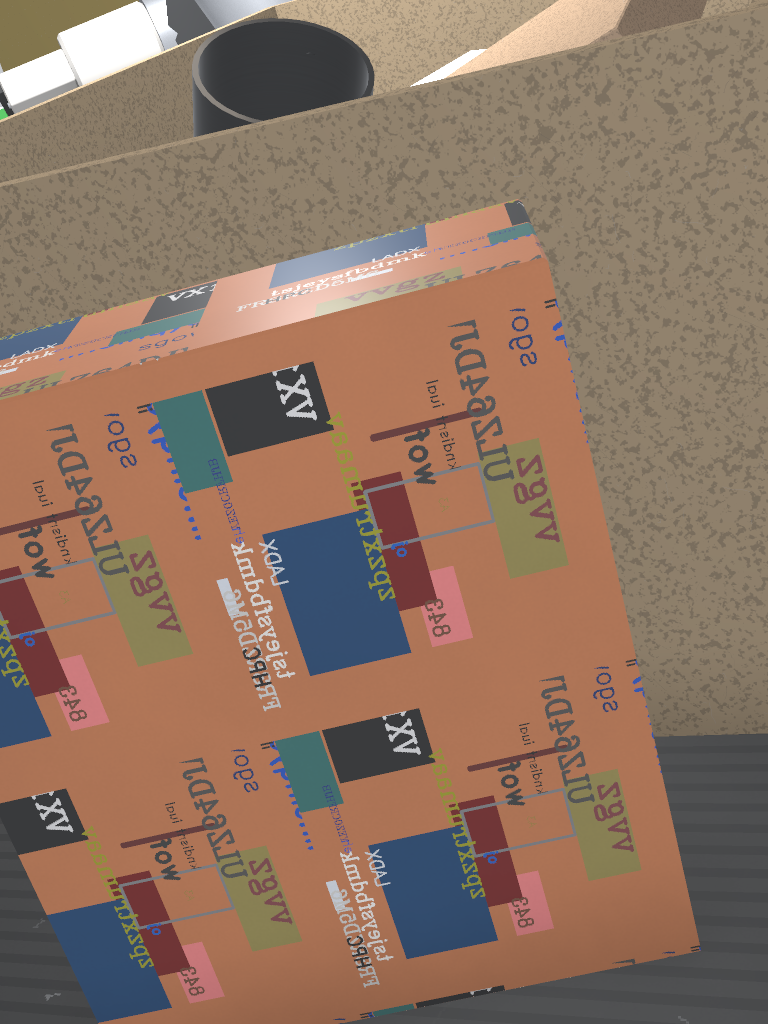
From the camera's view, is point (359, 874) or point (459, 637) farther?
point (359, 874)

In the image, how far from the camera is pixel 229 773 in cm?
33.5

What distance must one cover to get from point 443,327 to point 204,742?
4.72 inches

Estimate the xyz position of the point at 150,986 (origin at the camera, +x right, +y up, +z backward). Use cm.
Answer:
(-6.3, -12.8, -36.4)

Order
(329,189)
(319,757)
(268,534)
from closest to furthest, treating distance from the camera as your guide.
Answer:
(268,534), (319,757), (329,189)

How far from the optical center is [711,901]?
37.4 cm

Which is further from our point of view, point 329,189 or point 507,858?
point 329,189

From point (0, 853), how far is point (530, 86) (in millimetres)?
324

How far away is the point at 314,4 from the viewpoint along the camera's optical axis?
3.163ft

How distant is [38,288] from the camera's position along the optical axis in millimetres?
439

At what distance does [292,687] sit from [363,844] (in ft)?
0.163

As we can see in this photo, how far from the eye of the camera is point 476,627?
12.49 inches

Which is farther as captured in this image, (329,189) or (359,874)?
(329,189)

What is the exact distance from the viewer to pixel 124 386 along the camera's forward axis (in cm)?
29.2

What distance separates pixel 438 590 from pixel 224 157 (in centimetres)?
16.0

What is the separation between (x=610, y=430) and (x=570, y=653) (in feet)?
0.333

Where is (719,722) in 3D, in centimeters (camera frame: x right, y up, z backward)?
(10.9, -6.8, -43.8)

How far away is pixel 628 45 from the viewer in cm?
34.8

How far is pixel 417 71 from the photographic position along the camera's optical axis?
0.964 m

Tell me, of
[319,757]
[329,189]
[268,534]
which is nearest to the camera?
[268,534]

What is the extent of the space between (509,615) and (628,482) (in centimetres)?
10.6

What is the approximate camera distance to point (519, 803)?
1.110 feet

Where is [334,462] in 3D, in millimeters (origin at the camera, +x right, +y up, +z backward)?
(-11, 11, -300)
